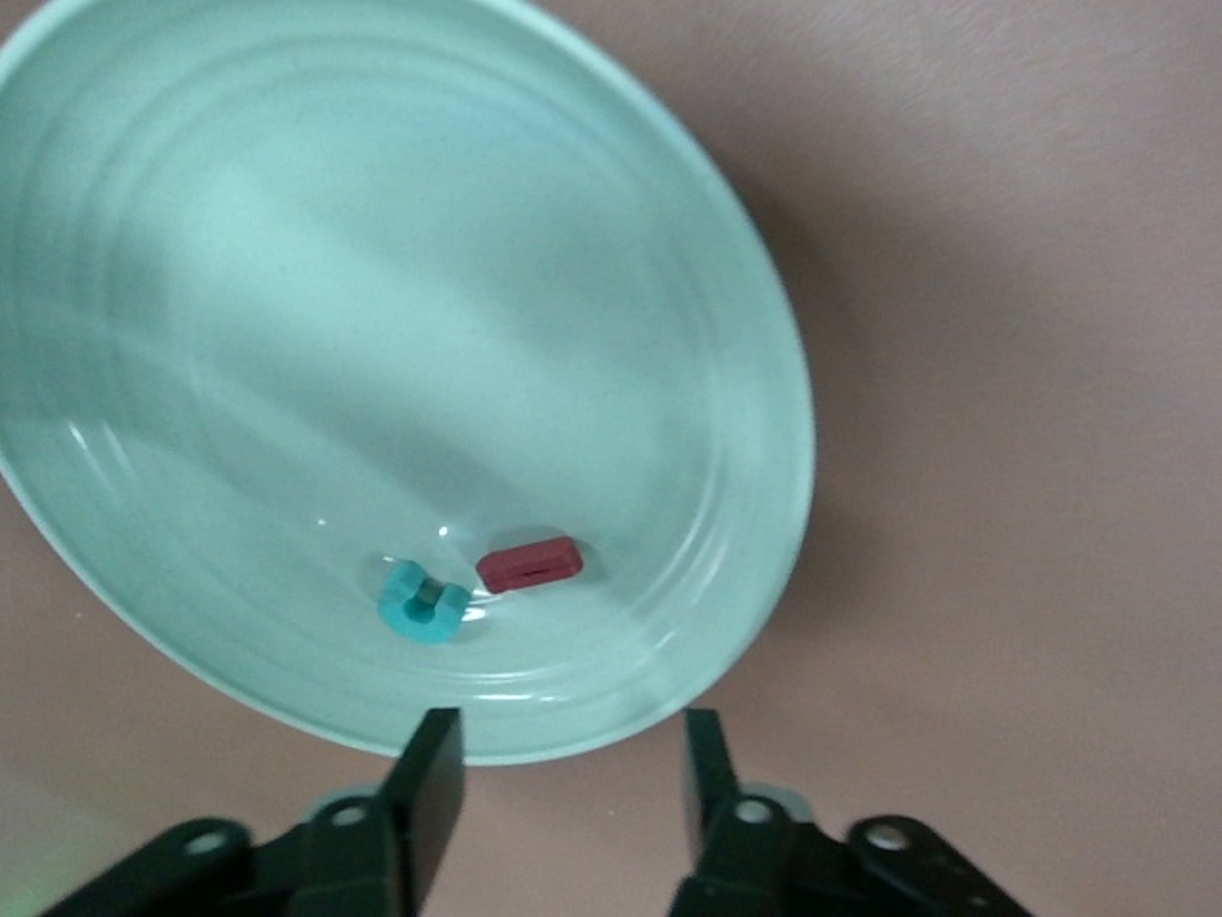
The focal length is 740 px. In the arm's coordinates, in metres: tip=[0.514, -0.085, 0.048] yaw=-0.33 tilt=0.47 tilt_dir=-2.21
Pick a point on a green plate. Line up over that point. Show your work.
Green plate: pixel (287, 287)
Where the gripper would land: (603, 611)
Error right in the image ≈ -0.075 m
Error up in the image ≈ 0.085 m
Image right, in the arm's axes = (cos(yaw), sin(yaw)) = (cos(-0.33), sin(-0.33)) = (0.946, -0.324)
Image up, in the arm's axes = (-sin(yaw), cos(yaw)) = (0.324, 0.946)
Move = error right × image right + error up × image up = -0.075 × (0.946, -0.324) + 0.085 × (0.324, 0.946) = (-0.043, 0.105) m
New position = tip + move = (0.514, -0.085) + (-0.043, 0.105) = (0.471, 0.020) m
Length of the move = √((-0.043)² + 0.105²) = 0.113 m
Lined up before the move (within 0.02 m)? 0.113 ≥ 0.02, so no
